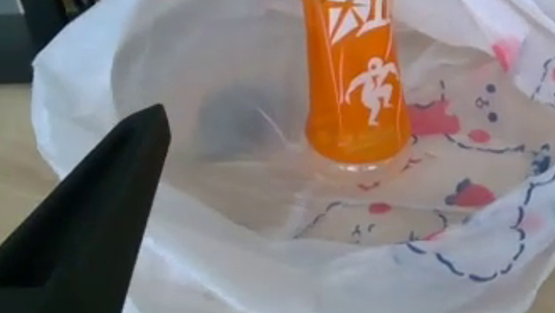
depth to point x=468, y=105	396 millimeters
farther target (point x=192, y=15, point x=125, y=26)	point x=192, y=15
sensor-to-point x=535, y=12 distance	347 millimeters
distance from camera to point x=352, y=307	246 millimeters
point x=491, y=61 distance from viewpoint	388 millimeters
